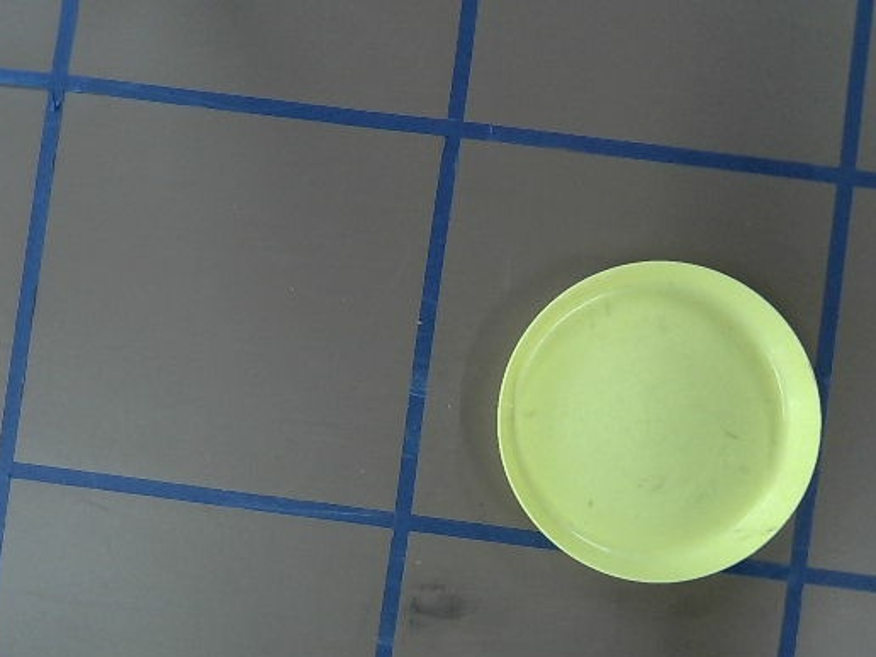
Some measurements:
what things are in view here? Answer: there's a round plate on a grey surface marked with a grid of tape.
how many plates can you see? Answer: there's just one plate.
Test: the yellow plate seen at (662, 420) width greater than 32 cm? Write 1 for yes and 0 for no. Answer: 0
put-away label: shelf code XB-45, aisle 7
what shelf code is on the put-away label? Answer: the shelf code is XB-45.
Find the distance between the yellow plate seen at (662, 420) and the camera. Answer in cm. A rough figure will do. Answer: 47 cm
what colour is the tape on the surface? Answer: dark blue
